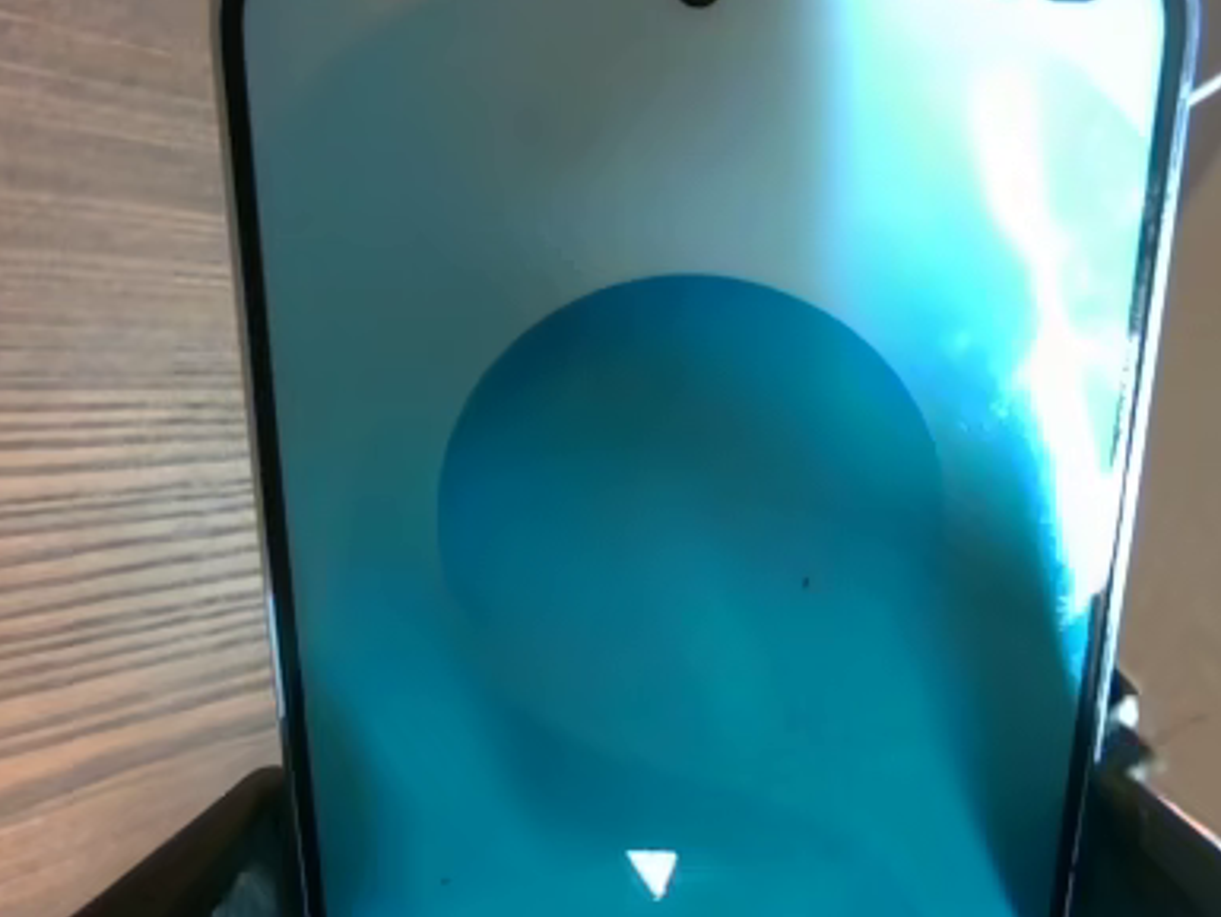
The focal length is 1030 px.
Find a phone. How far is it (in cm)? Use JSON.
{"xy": [705, 166], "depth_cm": 7.7}
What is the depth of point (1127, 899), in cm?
7.4
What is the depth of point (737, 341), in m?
0.081
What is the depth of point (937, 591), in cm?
8.5
